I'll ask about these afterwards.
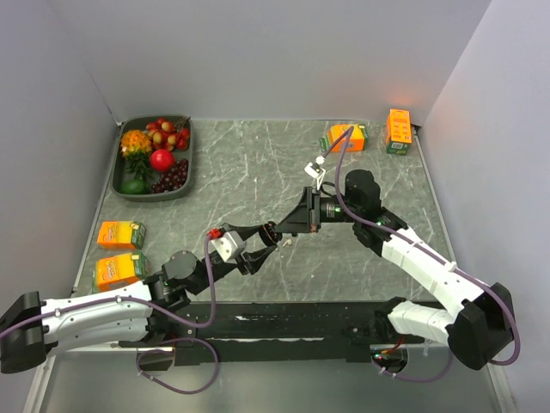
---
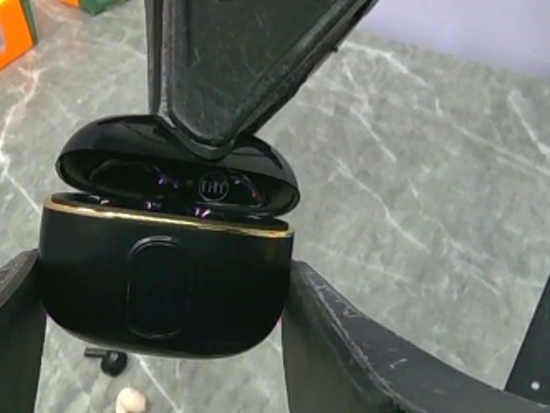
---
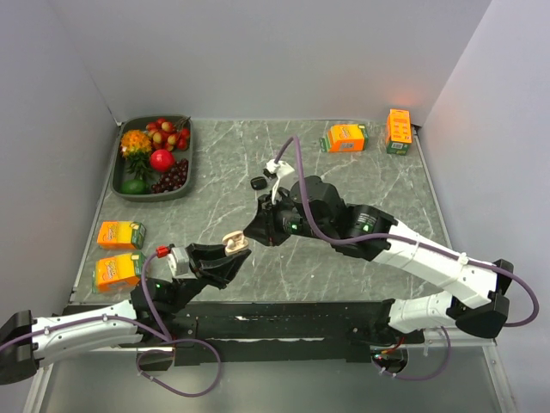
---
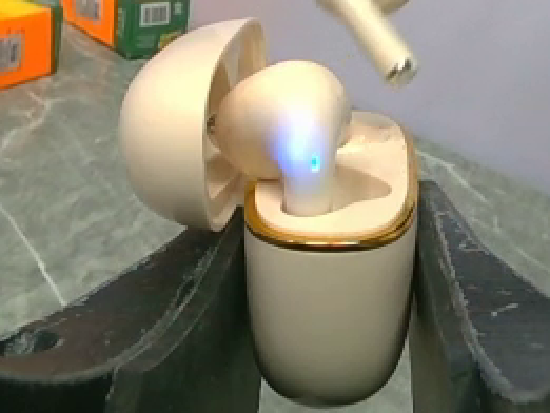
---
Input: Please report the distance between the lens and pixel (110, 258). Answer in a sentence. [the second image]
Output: The camera sees pixel (110, 258) at a depth of 12.6 cm.
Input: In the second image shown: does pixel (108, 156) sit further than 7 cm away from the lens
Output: yes
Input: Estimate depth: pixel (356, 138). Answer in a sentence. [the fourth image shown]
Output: Judging by eye, pixel (356, 138) is 11.5 cm from the camera.
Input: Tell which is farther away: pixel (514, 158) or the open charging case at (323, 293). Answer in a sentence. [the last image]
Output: Between the open charging case at (323, 293) and pixel (514, 158), the one that lies farther from the camera is pixel (514, 158).
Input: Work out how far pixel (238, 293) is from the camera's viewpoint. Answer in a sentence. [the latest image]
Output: Seen from the camera, pixel (238, 293) lies at a depth of 11.2 cm.
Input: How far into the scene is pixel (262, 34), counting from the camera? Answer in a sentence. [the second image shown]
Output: Judging by eye, pixel (262, 34) is 14.1 cm from the camera.
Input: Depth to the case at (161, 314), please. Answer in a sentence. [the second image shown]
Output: The camera sees the case at (161, 314) at a depth of 13.0 cm.
